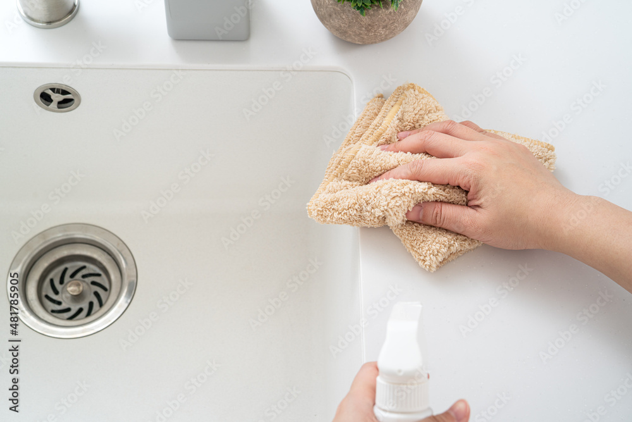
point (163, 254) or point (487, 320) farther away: point (163, 254)
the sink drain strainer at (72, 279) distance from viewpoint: 22.4 in
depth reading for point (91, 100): 19.5 in
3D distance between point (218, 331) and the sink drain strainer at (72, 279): 5.7 in
